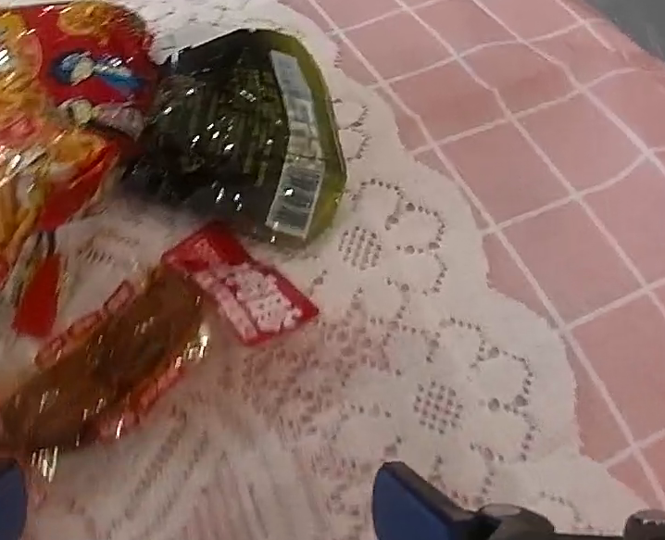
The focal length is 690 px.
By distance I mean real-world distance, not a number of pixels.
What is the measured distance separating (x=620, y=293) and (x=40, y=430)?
0.20 metres

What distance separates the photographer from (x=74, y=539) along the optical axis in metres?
0.18

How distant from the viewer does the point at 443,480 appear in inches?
7.51

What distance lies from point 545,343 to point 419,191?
74 millimetres

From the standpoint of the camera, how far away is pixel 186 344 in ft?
0.68

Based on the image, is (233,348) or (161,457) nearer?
(161,457)

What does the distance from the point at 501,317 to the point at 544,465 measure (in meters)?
0.05

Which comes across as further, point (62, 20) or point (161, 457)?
point (62, 20)

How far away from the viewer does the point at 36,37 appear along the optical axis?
26.5cm

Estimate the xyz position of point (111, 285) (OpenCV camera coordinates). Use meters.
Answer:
(-0.078, 0.005, 0.236)

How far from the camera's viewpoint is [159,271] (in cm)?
23.2

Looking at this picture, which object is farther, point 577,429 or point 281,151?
point 281,151

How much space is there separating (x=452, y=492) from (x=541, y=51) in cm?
20.5

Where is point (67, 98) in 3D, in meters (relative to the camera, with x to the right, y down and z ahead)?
(-0.102, -0.069, 0.254)

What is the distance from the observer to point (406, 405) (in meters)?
0.20

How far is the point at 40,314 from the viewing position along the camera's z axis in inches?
8.73

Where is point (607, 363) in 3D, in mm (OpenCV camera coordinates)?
(89, 28, 210)

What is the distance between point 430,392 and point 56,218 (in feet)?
0.41

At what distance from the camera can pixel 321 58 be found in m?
0.30

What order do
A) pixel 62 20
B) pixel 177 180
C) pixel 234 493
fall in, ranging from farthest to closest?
pixel 62 20 → pixel 177 180 → pixel 234 493

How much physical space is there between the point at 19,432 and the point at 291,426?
0.08 m

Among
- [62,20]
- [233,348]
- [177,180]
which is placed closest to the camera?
[233,348]

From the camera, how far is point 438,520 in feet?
0.36
